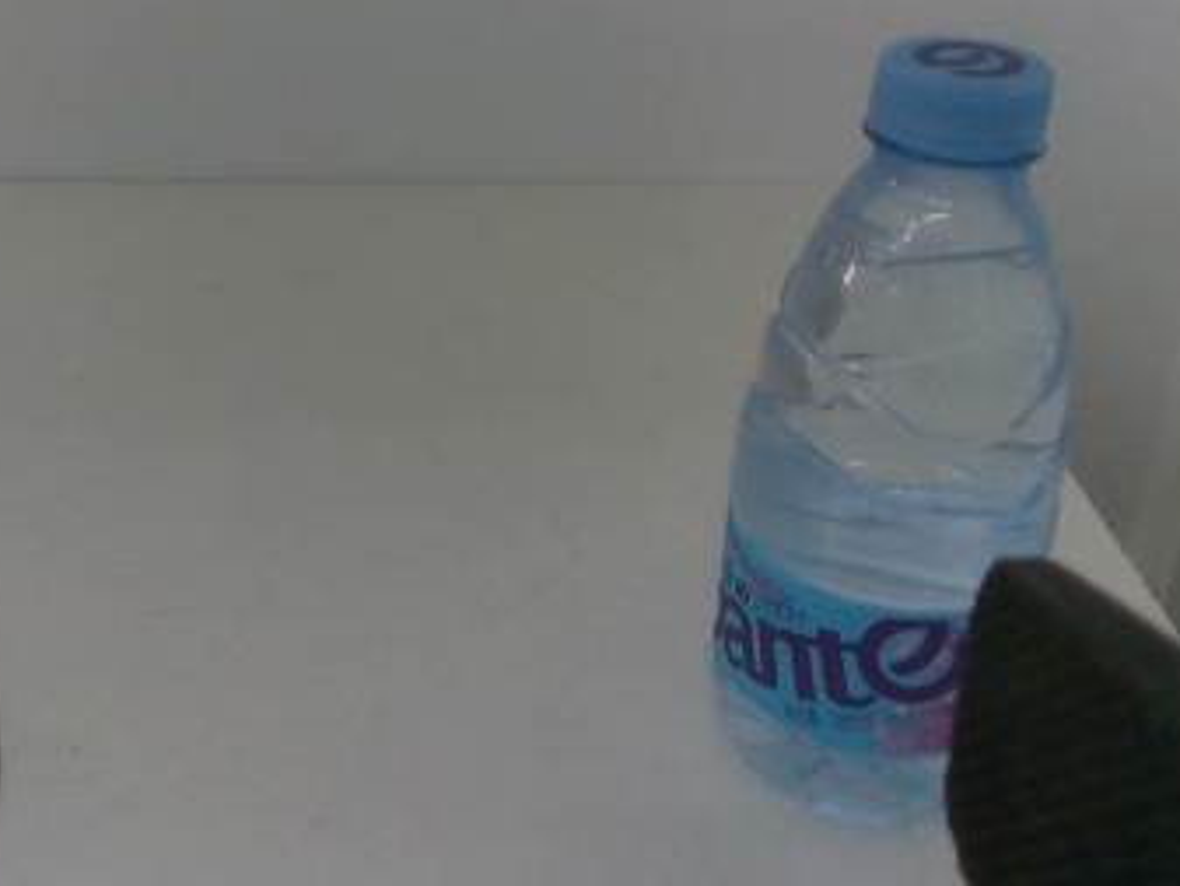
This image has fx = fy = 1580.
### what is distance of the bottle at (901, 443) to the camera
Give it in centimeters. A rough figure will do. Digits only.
30

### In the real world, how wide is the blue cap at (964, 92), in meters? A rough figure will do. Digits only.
0.03

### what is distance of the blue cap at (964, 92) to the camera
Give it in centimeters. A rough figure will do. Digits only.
27

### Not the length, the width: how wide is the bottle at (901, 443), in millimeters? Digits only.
59

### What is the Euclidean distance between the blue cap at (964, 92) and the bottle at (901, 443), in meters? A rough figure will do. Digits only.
0.07

